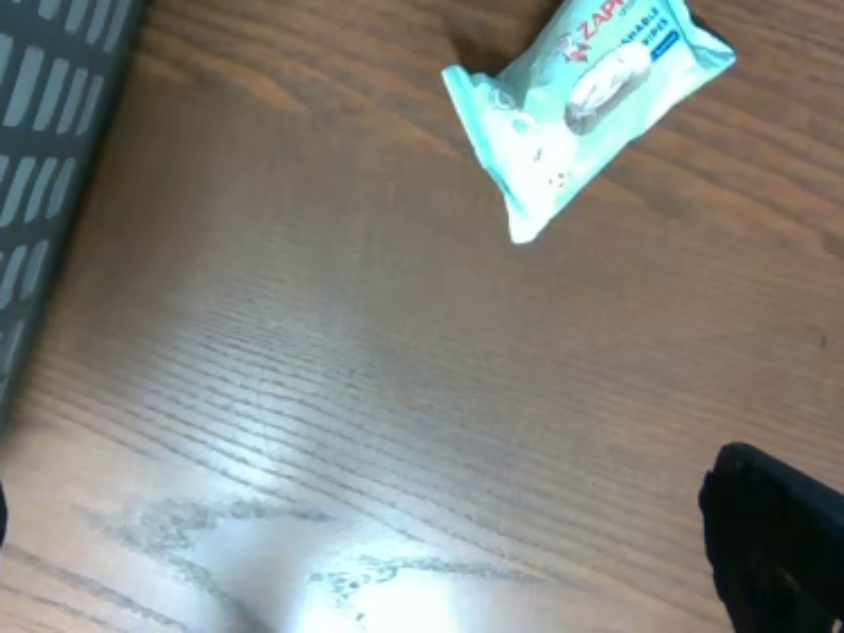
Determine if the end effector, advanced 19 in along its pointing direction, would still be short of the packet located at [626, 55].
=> no
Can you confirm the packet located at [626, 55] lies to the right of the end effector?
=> yes
